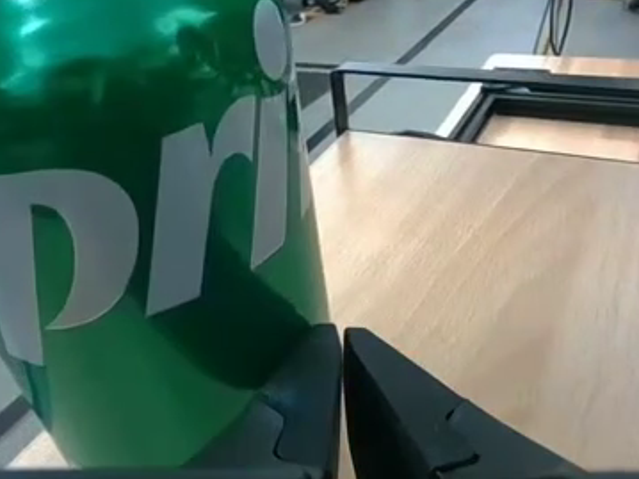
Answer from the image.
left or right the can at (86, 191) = left
